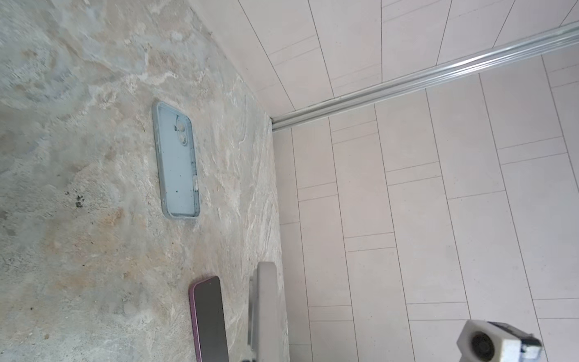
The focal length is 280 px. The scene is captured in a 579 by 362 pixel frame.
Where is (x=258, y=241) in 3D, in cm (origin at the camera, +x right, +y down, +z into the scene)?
(-7.5, 13.7, 62.7)

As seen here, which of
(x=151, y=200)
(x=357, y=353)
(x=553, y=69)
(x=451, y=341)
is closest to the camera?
(x=151, y=200)

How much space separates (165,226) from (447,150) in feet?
2.400

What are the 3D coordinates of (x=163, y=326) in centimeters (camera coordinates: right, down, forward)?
(-15.2, 16.5, 30.0)

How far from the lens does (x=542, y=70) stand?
0.769 m

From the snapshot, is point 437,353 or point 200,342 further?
point 437,353

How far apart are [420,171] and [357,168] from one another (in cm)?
16.2

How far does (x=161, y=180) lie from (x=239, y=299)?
0.878 ft

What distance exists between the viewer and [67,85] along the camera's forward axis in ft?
0.830

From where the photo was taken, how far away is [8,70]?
0.207 meters

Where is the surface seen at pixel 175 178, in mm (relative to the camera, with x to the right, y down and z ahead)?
(-163, -2, 374)

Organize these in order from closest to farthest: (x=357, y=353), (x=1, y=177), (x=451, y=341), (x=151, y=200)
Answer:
(x=1, y=177) → (x=151, y=200) → (x=451, y=341) → (x=357, y=353)

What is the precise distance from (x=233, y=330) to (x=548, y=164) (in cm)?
77.9

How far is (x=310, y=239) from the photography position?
2.714 feet

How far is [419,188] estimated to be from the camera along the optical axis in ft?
2.566

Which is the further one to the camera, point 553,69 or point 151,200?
point 553,69

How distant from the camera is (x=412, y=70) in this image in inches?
32.62

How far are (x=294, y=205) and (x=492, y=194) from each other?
49.4cm

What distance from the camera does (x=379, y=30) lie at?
0.693m

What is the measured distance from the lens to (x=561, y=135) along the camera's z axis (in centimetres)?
72.3

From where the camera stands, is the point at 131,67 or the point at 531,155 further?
the point at 531,155

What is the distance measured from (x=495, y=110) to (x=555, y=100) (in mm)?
106

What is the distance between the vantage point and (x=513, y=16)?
706 millimetres
